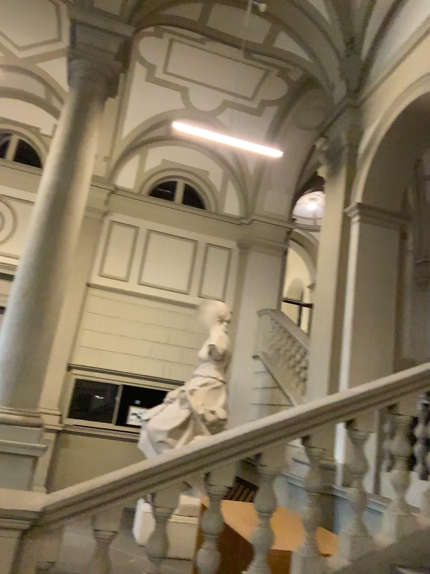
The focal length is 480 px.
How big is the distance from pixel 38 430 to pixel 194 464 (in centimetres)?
259

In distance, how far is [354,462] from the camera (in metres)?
2.76

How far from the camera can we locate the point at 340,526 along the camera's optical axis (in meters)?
2.69

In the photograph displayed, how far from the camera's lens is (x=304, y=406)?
269cm

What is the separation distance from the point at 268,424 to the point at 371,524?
2.73 ft

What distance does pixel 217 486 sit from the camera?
2.51 m

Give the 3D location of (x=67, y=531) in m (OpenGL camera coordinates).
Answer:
(-0.70, -1.16, -2.26)

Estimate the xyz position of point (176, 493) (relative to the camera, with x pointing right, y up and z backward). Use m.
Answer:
(-0.20, -1.06, -2.44)

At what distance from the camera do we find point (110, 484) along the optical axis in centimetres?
231

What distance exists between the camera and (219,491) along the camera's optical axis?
2531mm

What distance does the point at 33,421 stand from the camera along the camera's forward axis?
14.7ft

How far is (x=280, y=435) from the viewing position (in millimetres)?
2684

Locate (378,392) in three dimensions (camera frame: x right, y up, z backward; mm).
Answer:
(950, -624, -2797)

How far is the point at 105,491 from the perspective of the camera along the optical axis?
230 cm
